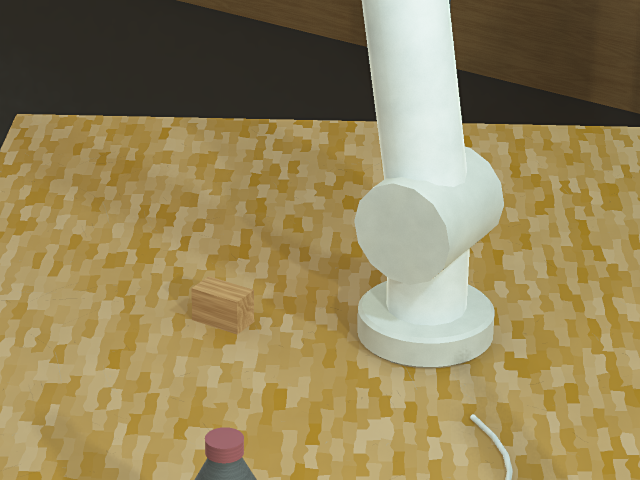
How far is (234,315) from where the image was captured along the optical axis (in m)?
1.885

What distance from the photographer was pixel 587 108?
4272 mm

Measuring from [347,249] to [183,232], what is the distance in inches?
7.52

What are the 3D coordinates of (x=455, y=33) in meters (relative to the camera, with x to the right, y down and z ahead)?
(0.328, -0.500, 4.450)

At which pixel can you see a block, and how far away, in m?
(222, 305), 1.889 m

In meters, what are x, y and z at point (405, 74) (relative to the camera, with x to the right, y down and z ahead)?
(0.081, -0.156, 1.736)

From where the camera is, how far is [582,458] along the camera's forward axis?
169.5cm

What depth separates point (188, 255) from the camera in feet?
6.727

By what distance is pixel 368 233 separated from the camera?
180.9 centimetres

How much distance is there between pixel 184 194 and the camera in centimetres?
219.1

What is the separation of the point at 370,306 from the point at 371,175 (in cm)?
39.5

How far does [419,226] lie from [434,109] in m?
0.114

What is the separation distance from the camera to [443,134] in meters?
1.765

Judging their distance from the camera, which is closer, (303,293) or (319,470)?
(319,470)

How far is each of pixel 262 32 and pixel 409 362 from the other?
2951mm

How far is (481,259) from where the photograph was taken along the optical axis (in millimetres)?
2048

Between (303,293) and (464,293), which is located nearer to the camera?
(464,293)

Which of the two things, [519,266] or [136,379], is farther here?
[519,266]
